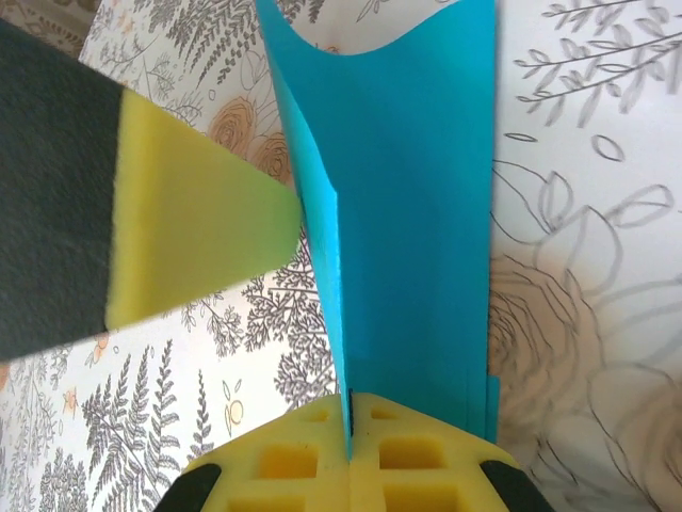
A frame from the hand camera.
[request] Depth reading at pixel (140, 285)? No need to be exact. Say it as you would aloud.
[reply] Six centimetres
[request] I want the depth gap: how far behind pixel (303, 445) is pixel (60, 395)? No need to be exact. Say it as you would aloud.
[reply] Eighteen centimetres
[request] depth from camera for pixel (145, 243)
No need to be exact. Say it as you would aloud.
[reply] Six centimetres
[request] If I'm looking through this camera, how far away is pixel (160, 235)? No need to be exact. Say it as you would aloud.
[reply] Six centimetres
